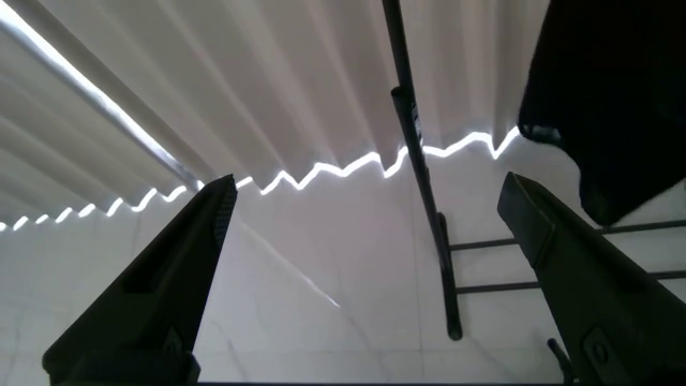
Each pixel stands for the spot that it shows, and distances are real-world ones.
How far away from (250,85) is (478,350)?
1030 mm

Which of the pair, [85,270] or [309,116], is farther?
[85,270]

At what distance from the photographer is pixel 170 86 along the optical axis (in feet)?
3.638

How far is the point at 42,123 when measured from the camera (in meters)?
1.260

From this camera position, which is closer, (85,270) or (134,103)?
(134,103)

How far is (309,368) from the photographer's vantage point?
1.023 m

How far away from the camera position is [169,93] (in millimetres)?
1135

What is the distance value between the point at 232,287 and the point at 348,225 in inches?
18.82

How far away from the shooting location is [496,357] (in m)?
0.902

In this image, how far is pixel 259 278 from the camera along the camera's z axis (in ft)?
4.067

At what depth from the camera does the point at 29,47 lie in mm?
993

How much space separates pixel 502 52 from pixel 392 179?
0.539 m

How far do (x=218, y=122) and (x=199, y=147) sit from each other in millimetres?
179

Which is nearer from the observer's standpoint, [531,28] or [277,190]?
[531,28]

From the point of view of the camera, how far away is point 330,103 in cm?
117.5

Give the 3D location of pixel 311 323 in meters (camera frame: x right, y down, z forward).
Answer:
(-0.085, 0.406, 1.095)

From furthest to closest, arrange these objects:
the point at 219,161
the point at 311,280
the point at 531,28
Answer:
1. the point at 219,161
2. the point at 311,280
3. the point at 531,28

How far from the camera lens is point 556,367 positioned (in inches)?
33.66

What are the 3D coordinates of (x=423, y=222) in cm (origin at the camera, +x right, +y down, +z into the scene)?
(28.9, 9.4, 117.3)

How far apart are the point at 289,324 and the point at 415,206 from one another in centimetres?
57.5

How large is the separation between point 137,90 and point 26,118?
19.16 inches

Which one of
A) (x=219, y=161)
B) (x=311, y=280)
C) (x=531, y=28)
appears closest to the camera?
(x=531, y=28)

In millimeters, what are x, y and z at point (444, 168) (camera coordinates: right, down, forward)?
(384, -93, 1256)
